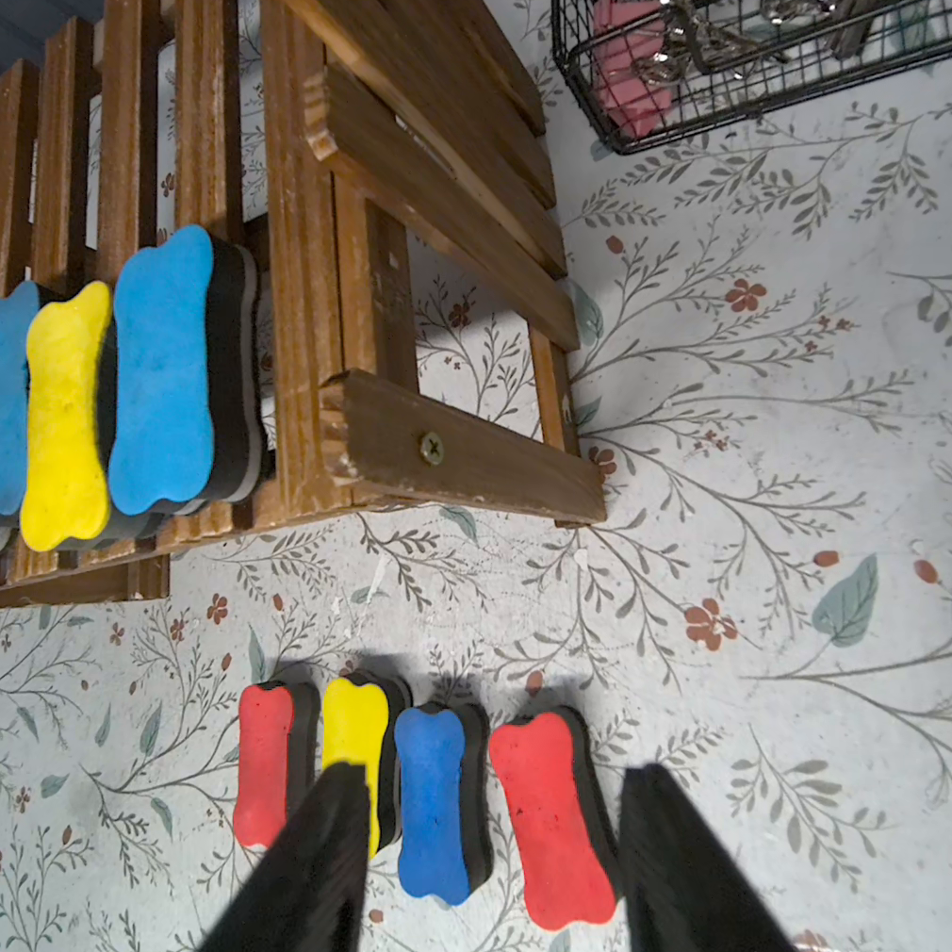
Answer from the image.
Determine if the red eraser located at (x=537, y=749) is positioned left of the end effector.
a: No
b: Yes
a
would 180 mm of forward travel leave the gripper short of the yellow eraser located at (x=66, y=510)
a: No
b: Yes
a
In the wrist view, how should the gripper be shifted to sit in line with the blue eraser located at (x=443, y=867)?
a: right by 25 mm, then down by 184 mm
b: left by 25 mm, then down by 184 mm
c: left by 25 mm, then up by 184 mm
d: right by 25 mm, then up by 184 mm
b
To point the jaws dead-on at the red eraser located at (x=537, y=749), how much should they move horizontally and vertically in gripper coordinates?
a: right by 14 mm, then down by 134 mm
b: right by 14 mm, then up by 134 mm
a
